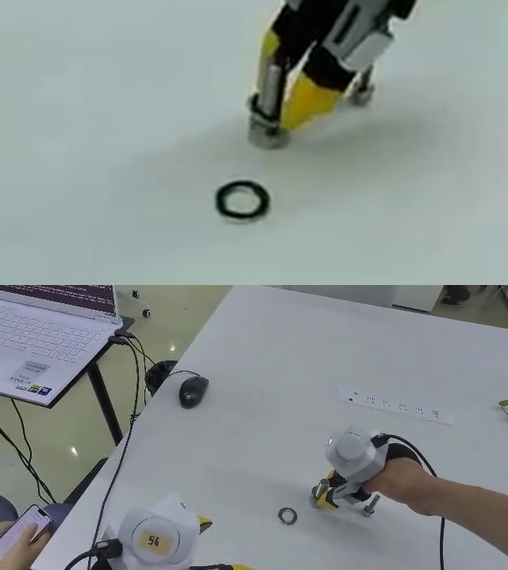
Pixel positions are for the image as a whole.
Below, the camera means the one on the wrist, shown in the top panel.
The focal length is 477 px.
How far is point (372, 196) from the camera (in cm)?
31.9
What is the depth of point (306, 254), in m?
0.277
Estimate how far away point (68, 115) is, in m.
0.358
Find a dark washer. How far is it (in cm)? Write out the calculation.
Pixel: (246, 196)
Edge pixels: (214, 200), (270, 200)
Span in the image = 270 - 214 = 56 px
Physical span ≈ 3.7 cm
Depth = focal length × physical span / span in the image = 477 × 3.7 / 56 = 31.5 cm
